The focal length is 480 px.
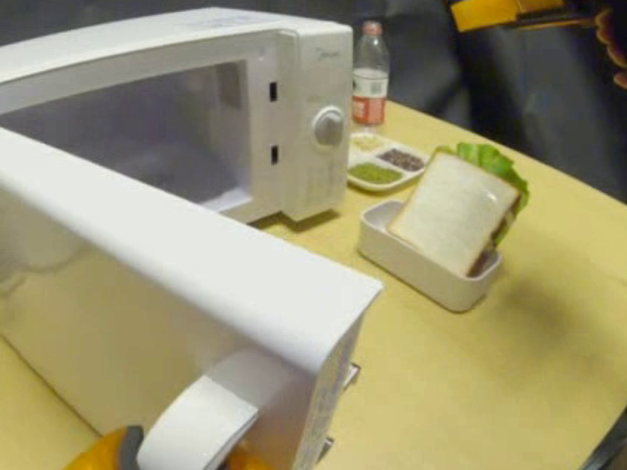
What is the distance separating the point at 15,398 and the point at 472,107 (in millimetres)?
1293

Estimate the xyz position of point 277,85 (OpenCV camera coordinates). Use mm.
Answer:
(-31, -182, 489)

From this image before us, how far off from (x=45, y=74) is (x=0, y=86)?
1.54 inches

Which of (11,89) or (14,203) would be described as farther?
(11,89)

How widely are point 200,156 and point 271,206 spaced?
0.427ft

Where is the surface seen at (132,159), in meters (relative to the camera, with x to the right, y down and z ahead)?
(-0.230, -0.113, 0.572)

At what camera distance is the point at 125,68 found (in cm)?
36.7

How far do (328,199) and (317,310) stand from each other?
0.49 meters

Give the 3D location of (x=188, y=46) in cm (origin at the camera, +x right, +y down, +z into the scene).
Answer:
(-10.4, -19.8, 39.4)

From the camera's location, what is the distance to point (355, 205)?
25.98 inches

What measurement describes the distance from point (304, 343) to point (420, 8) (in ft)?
4.13

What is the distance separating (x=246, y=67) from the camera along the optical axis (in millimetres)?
455

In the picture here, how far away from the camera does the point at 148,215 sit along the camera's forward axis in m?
0.14

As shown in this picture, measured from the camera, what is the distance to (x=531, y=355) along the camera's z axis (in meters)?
0.44

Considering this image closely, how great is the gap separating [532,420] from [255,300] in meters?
0.38

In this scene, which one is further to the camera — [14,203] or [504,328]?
[504,328]

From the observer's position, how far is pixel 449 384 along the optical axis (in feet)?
1.32

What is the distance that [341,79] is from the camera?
0.50 meters

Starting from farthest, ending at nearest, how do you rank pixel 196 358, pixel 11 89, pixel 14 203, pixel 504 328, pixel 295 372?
pixel 504 328
pixel 11 89
pixel 14 203
pixel 196 358
pixel 295 372

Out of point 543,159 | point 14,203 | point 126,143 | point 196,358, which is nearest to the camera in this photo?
point 196,358

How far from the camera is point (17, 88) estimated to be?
308 millimetres

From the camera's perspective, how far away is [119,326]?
6.26 inches

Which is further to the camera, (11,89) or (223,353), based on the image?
(11,89)
